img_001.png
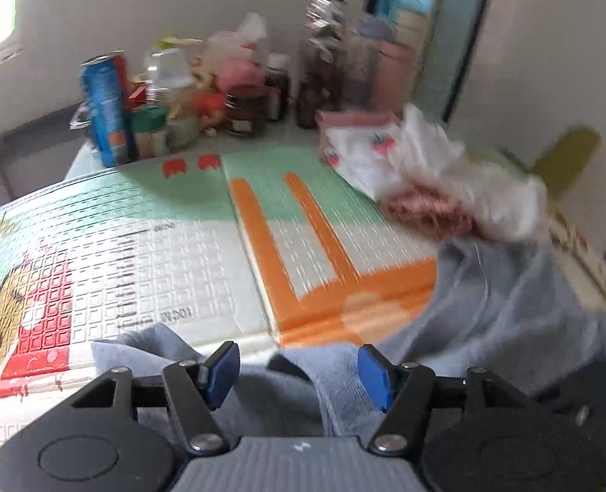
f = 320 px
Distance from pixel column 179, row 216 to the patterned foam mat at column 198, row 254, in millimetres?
64 millimetres.

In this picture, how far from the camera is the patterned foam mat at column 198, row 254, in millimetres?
297 millimetres.

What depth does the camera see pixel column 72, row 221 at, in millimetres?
314 millimetres.

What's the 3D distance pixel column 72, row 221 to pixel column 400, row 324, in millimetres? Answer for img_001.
387 millimetres.

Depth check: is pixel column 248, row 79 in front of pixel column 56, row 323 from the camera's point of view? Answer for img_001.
No.

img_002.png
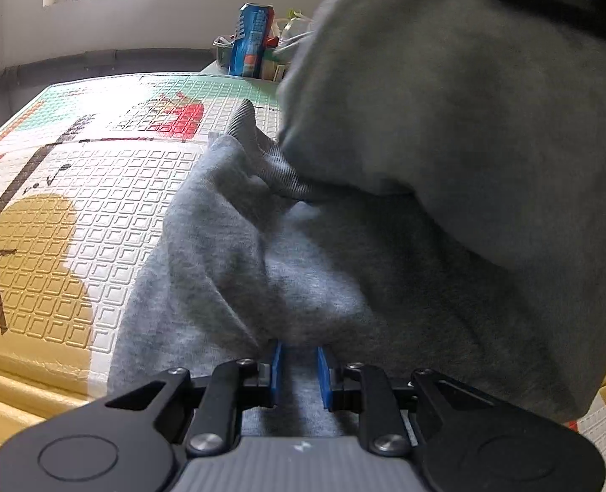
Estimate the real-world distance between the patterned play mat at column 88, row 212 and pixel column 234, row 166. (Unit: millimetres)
140 millimetres.

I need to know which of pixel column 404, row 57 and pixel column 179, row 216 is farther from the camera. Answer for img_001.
Pixel column 404, row 57.

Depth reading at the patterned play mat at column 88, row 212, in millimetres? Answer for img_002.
227 millimetres.

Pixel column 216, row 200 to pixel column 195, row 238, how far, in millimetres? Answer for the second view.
29 millimetres.

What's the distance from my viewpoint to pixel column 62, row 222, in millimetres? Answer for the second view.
213 millimetres.

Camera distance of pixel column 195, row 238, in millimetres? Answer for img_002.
169 millimetres.

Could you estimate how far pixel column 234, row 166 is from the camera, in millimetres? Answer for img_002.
209 millimetres.

